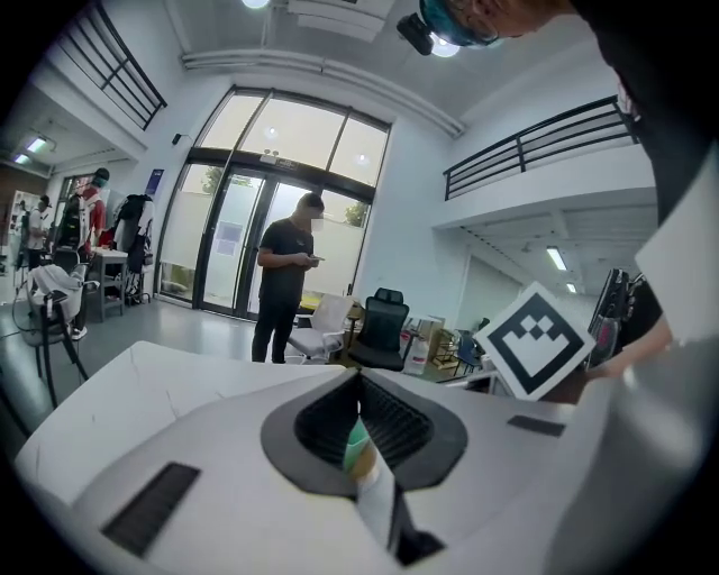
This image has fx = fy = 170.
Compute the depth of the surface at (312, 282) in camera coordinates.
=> 2.75 m
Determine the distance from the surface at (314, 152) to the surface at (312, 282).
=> 2.31 m
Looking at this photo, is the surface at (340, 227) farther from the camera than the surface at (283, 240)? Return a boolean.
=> true
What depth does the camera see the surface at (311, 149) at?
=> 2.45 m
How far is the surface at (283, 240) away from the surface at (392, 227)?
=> 2.04 m
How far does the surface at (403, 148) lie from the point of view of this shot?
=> 2.67 m
